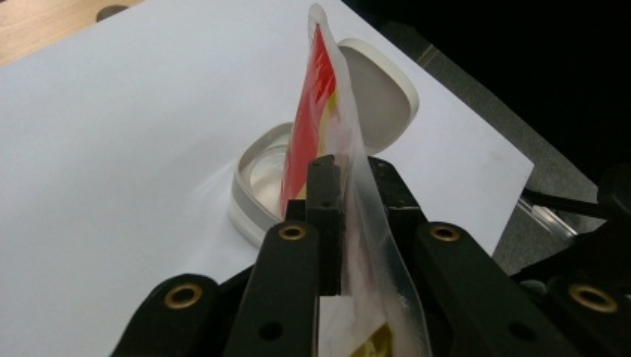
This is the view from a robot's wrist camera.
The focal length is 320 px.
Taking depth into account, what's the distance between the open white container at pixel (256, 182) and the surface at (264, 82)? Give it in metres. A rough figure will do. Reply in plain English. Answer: I get 0.18 meters.
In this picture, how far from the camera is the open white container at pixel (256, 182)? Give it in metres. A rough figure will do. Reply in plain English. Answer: Depth: 0.24 meters.
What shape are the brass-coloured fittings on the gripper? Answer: Round, like rings
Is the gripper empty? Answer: No, it is holding a clear plastic packet with red on it.
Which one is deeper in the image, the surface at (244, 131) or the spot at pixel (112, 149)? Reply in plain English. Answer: That would be the surface at (244, 131).
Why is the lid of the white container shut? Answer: The lid isn't shut; it is open.
